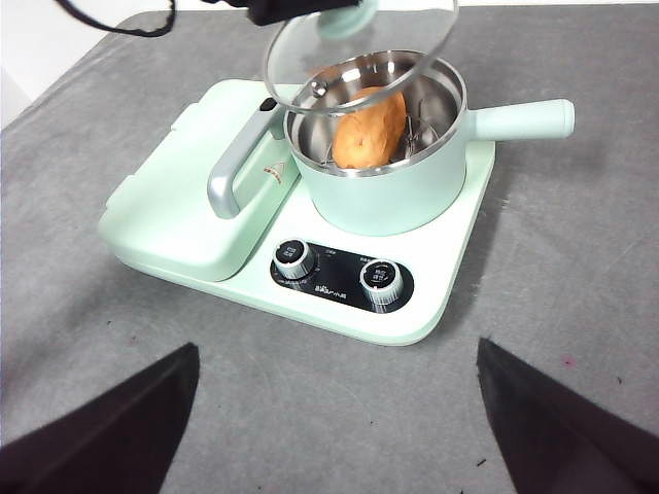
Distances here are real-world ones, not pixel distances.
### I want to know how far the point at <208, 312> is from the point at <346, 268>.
~16.7 cm.

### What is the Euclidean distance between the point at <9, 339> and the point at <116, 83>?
~48.9 cm.

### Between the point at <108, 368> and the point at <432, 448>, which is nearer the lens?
The point at <432, 448>.

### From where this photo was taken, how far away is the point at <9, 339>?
~51.6 cm.

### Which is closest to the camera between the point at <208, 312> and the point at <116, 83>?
The point at <208, 312>.

